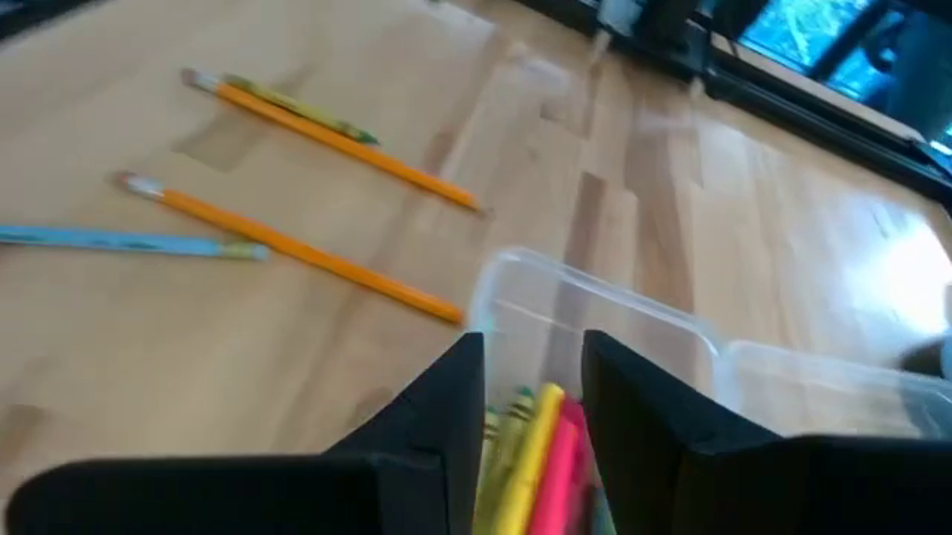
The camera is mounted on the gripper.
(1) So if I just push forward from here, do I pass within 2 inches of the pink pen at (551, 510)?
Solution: Nope.
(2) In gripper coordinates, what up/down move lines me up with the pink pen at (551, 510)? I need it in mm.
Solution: The gripper should go 88 millimeters down.
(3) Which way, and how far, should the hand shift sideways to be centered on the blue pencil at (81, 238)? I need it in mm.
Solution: 176 millimeters to the left, more or less.
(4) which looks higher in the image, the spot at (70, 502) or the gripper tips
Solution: The gripper tips are higher in the image.
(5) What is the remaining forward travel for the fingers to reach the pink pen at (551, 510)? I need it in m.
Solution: 0.038 meters along the approach axis.
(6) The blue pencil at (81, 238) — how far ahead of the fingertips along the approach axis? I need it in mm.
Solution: About 91 millimeters along the axis.
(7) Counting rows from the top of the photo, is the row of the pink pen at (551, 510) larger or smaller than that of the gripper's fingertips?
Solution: The row number is larger for the pink pen at (551, 510).
